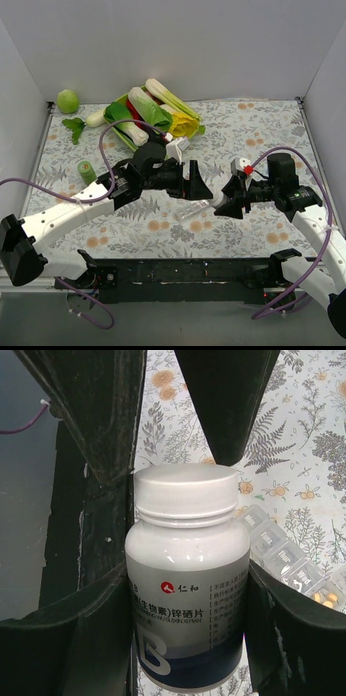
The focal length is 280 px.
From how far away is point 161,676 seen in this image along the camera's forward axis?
0.115 metres

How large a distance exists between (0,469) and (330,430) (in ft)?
1.720

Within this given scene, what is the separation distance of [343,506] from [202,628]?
299mm

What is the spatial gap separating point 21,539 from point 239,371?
1.306ft

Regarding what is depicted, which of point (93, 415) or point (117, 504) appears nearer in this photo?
point (93, 415)

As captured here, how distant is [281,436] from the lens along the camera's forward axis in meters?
0.386

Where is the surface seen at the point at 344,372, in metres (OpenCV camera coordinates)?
(0.256, -0.225, 0.404)

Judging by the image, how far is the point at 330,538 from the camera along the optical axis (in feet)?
1.028

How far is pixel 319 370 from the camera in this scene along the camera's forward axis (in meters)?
0.417

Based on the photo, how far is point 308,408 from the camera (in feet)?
1.291

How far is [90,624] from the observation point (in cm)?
7.7

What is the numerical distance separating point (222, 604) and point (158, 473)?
0.053 metres

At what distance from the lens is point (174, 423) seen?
0.443 metres

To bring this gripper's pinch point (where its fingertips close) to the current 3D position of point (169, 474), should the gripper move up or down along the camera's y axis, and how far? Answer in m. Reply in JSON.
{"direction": "up", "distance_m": 0.038}

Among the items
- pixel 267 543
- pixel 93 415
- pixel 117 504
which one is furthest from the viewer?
pixel 117 504

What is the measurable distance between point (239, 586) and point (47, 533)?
1.226 ft

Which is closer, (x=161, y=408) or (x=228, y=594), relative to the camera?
(x=228, y=594)

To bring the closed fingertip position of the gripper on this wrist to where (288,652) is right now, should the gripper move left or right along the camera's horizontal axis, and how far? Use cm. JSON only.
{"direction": "right", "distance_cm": 2.1}

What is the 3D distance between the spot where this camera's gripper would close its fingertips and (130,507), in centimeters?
26.6

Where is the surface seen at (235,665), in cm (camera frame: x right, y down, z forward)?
(2.8, 6.2, 12.1)

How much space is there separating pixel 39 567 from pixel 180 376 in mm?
376

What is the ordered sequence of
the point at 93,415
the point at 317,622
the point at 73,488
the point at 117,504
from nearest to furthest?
the point at 317,622 < the point at 93,415 < the point at 117,504 < the point at 73,488

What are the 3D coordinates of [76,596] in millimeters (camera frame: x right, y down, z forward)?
(-31, 24, 93)

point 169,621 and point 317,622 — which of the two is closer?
point 317,622

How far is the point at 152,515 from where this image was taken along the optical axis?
9.9 centimetres

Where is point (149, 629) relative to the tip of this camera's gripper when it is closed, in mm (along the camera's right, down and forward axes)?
(-18, 20, -40)

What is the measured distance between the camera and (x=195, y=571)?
9.4 centimetres
